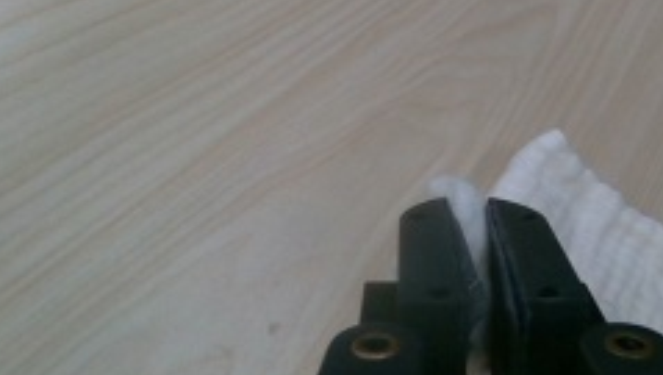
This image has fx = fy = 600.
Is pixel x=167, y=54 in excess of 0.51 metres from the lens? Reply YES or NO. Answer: NO
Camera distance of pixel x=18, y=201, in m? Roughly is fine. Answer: About 0.19 metres from the camera.
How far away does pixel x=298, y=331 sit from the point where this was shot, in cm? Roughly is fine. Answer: Pixel x=298, y=331 sits about 18 centimetres away.
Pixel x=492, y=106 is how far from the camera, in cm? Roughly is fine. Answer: About 25 centimetres from the camera.
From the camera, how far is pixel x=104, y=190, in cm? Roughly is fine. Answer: 20 centimetres from the camera.
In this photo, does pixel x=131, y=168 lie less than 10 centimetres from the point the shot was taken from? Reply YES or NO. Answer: NO
